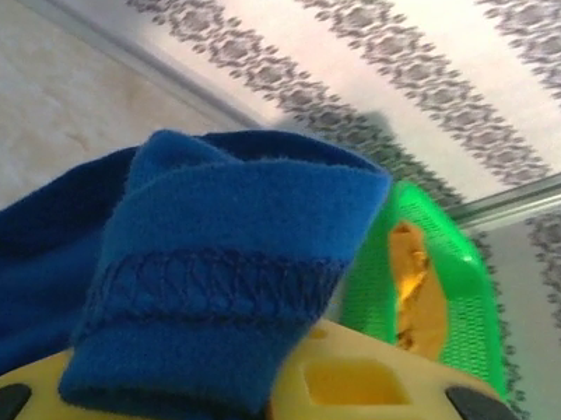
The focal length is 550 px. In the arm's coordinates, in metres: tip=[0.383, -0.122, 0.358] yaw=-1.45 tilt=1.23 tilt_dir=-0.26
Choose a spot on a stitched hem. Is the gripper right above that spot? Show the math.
Stitched hem: pixel (214, 256)
Where the gripper would land: left of the image
Offset right in the image ≈ -0.031 m (measured parallel to the ground, though from here the point appears right of the landing spot)
Offset up in the image ≈ -0.002 m
Image right, in the arm's axes = (cos(yaw), sin(yaw)) = (cos(-1.45), sin(-1.45)) = (0.121, -0.993)
Image up, in the arm's axes = (-sin(yaw), cos(yaw)) = (0.993, 0.121)
Move = offset right · image right + offset up · image up = -0.031 · (0.121, -0.993) + (-0.002) · (0.993, 0.121) = (-0.006, 0.031) m
Target = tip + move = (0.383, -0.122) + (-0.006, 0.031) = (0.377, -0.091) m
Length of the move = √((-0.006)² + 0.031²) = 0.032 m
Lined up (within 0.02 m)? 0.032 ≥ 0.02, so no
